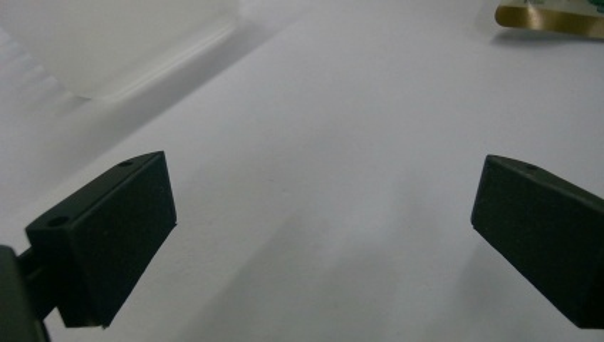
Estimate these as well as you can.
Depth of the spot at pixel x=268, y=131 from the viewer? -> 6.8 inches
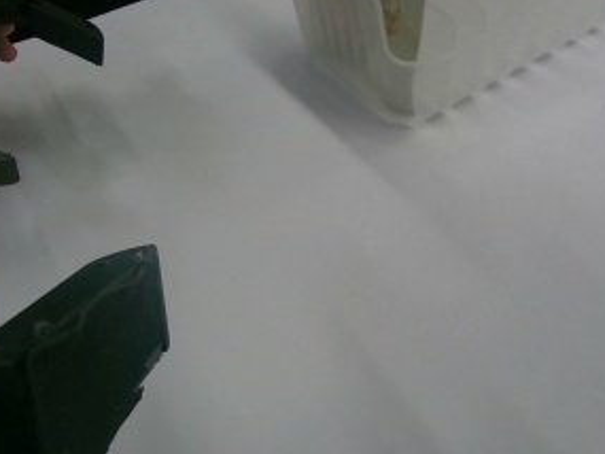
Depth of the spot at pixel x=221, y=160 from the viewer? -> 11.6 inches
